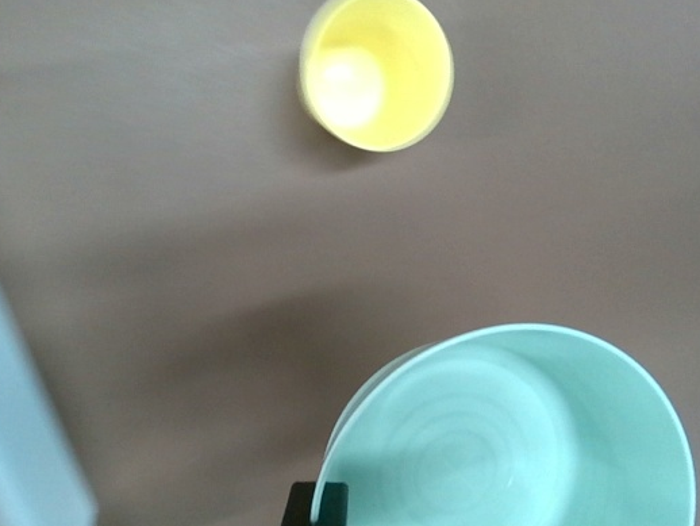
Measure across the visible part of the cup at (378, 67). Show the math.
True size ≈ 8.9 cm
Edges: (300, 67), (452, 67)
Size in pixels = 452 − 300 = 152 px
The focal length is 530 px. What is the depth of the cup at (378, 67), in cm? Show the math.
Distance = focal length × true size ÷ size in pixels = 530 × 8.9 ÷ 152 = 31.0 cm
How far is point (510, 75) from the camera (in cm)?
36.4
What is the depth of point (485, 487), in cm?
19.4
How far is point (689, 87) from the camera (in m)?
0.401
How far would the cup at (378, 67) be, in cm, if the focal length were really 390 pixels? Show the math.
Distance = focal length × true size ÷ size in pixels = 390 × 8.9 ÷ 152 = 22.8 cm
